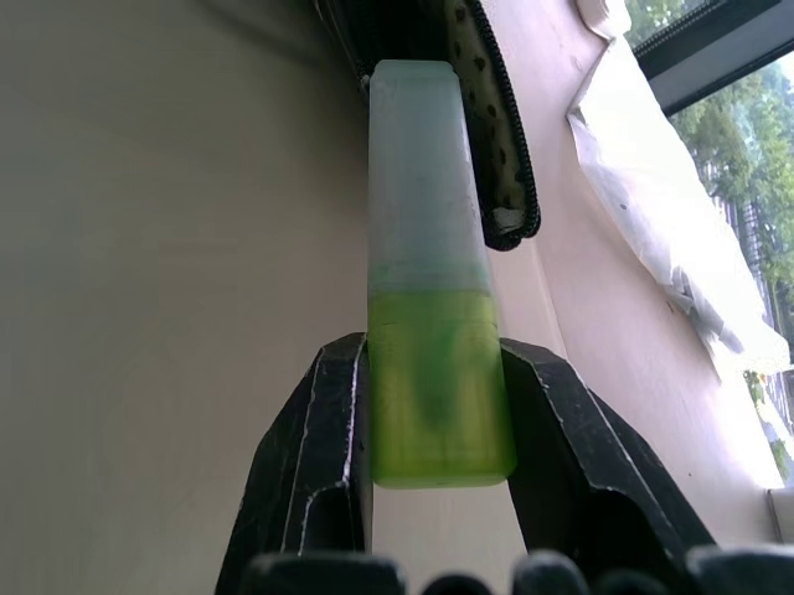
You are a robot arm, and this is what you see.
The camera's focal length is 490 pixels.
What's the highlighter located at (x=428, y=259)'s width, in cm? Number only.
2.4
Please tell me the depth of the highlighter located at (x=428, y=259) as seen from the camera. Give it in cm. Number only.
9.7
